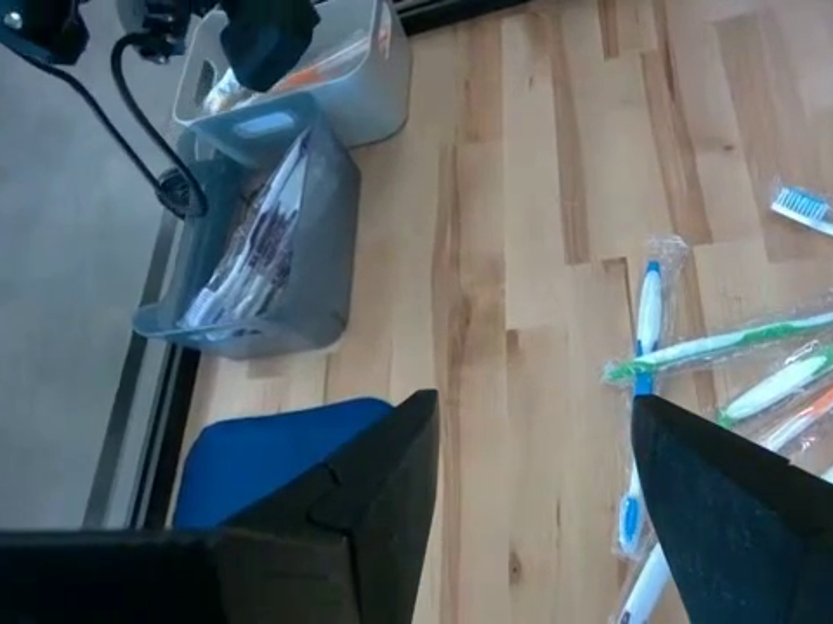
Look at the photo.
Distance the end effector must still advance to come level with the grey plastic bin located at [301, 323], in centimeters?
28.0
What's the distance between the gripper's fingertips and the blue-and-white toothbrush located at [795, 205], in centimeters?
32.4
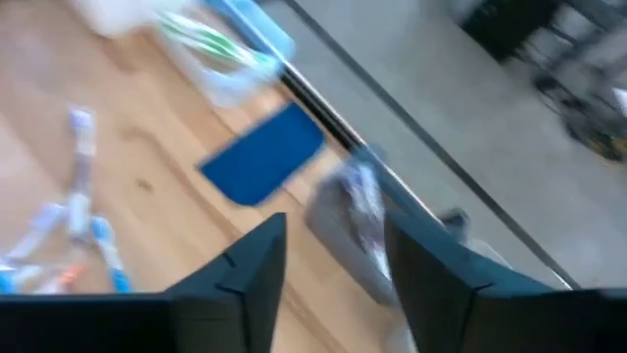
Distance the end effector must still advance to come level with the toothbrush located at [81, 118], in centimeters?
32.0
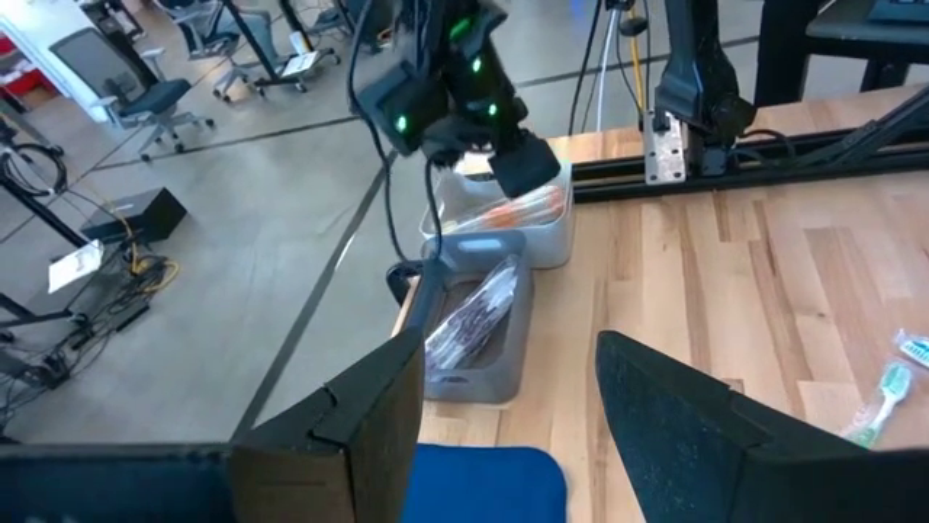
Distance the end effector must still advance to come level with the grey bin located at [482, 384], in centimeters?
31.2
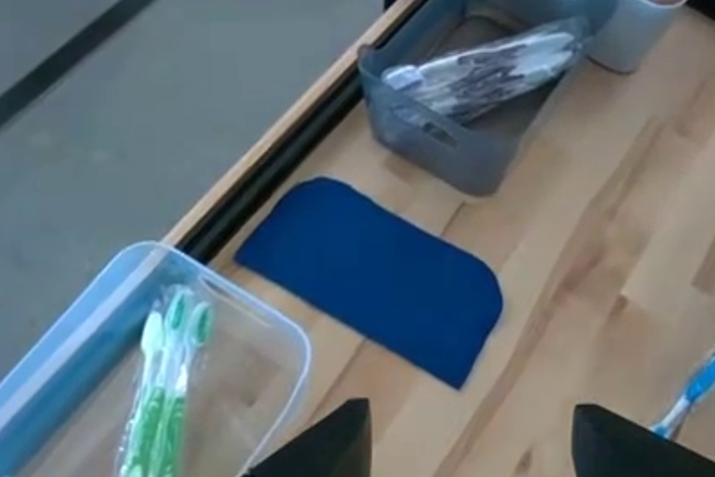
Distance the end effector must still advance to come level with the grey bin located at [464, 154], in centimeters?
35.8
